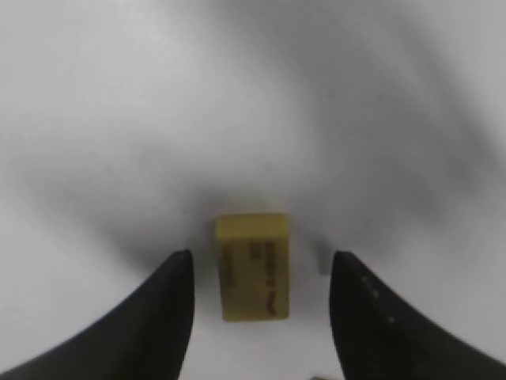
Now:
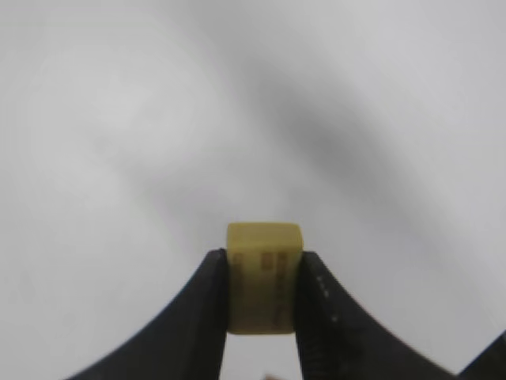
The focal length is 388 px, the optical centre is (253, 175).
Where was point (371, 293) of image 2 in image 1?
[481, 286]
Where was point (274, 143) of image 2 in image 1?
[339, 41]
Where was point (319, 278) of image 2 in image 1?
on the gripper
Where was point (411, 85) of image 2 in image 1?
out of view
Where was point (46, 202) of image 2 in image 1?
out of view
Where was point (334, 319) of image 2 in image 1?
on the gripper
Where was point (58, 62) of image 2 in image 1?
out of view
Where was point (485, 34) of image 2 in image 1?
out of view
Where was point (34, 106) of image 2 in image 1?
out of view
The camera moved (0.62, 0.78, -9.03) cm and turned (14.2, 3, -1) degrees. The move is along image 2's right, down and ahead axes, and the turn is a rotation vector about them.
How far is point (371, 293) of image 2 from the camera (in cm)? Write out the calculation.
In image 1: (481, 286)
Lens distortion: small
Without the rotation = (481, 286) rotated by (-14.2, -3, 1) degrees = (475, 399)
Shift in y = 399 - 293 = 106 px
Pixels from centre = 399 - 175 = 224 px
Depth = (focal length × move down - pixels from centre × move ahead) / shift = (388 × 0.78 - 224 × (-9.03)) / 106 = (302.64 - (-2022.72)) / 106 = 2325.36 / 106 = 21.9 cm
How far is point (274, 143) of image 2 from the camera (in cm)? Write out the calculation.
In image 1: (339, 41)
Lens distortion: small
Without the rotation = (339, 41) rotated by (-14.2, -3, 1) degrees = (315, 144)
Shift in x = 315 - 274 = 41 px
Pixels from centre = 315 - 253 = 62 px
Depth = (focal length × move right - pixels from centre × move ahead) / shift = (388 × 0.62 - 62 × (-9.03)) / 41 = (240.56 - (-559.86)) / 41 = 800.42 / 41 = 19.5 cm
